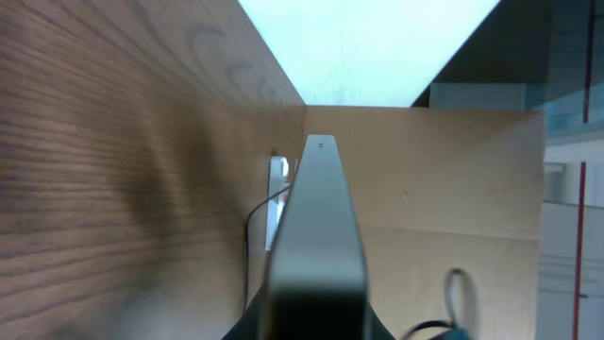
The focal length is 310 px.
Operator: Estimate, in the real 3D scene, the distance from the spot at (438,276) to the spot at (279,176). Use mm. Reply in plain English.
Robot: Somewhere around 694 millimetres.
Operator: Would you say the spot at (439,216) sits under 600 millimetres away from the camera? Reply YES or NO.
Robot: NO
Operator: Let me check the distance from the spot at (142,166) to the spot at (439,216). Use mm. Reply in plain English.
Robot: I get 967 millimetres.
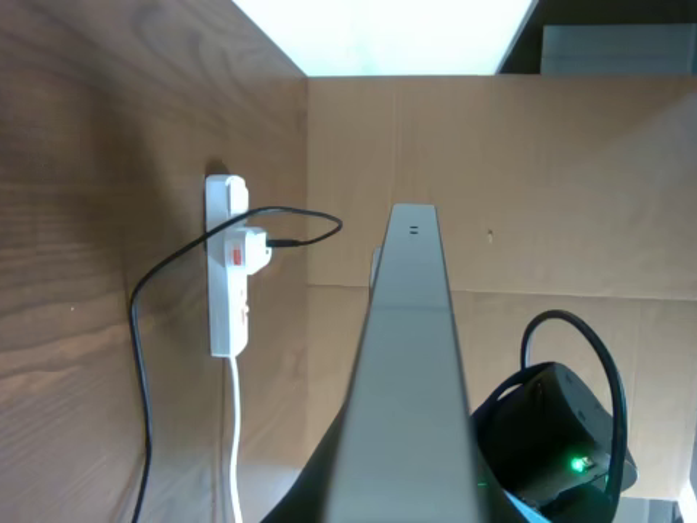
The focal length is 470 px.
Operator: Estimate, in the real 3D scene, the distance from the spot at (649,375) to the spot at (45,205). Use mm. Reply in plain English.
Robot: Somewhere around 982 millimetres.
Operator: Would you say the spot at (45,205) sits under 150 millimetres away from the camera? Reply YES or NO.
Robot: NO
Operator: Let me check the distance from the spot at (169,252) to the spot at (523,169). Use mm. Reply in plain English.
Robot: I get 662 millimetres.
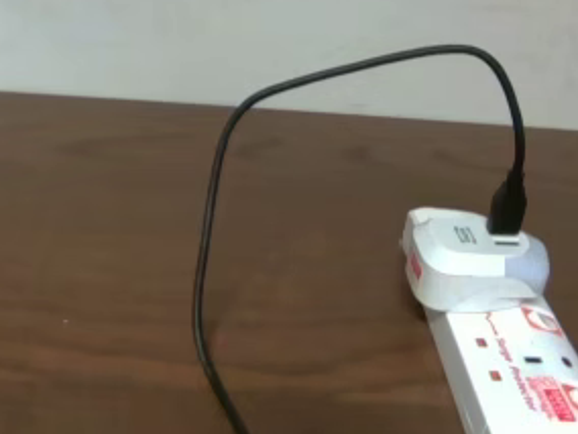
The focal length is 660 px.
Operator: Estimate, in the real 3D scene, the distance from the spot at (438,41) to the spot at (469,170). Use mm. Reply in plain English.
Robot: Somewhere around 130 millimetres.
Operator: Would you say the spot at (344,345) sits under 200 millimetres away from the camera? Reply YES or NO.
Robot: NO
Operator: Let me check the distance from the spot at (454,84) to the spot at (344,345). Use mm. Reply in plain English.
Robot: I get 348 millimetres.
